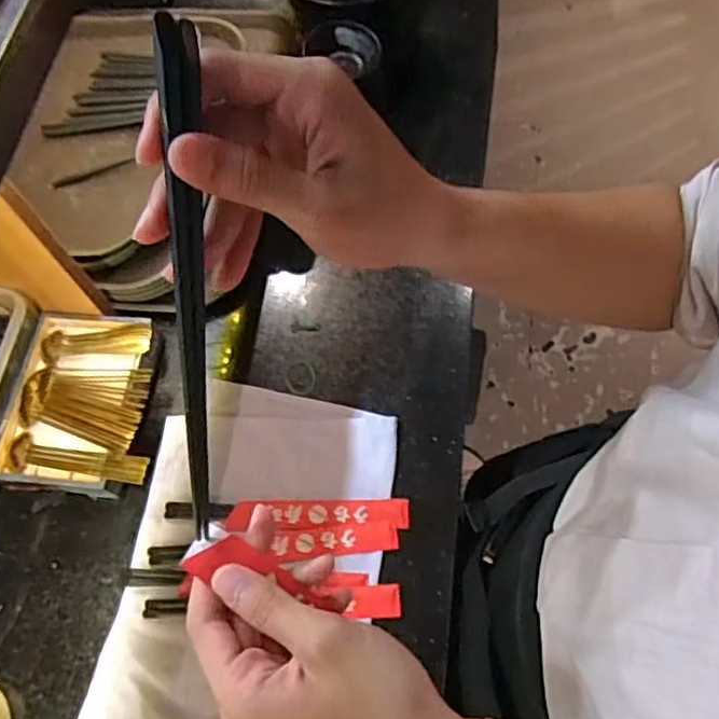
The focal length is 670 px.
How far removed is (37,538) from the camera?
0.615 meters

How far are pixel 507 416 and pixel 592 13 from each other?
3.910 feet

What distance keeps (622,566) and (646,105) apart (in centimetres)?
176.2

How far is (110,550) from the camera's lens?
60.4 centimetres

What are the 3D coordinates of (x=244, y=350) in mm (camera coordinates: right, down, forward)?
(-116, -9, 671)

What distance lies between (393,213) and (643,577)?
20.4 cm

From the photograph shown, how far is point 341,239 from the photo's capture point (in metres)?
0.271

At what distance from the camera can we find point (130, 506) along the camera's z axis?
2.024 feet

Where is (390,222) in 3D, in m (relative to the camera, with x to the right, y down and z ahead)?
(0.013, -0.057, 0.278)

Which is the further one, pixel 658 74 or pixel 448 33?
pixel 658 74

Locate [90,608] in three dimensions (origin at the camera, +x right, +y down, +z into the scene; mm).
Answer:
(-236, 218, 584)

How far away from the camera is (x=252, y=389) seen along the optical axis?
25.77 inches

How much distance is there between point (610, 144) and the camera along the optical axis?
172.1cm

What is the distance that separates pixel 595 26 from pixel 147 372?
174.0cm

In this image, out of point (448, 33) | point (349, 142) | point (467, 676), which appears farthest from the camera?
point (448, 33)

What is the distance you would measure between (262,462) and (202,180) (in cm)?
41.2

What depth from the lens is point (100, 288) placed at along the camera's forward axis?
26.24 inches

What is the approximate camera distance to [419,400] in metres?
0.641

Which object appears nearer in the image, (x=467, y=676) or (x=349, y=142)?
(x=349, y=142)

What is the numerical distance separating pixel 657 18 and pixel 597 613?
1990 millimetres

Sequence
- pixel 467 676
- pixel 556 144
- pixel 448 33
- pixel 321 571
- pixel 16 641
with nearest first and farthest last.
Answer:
pixel 321 571, pixel 467 676, pixel 16 641, pixel 448 33, pixel 556 144

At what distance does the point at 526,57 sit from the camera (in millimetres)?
1776

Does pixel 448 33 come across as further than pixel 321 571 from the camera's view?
Yes
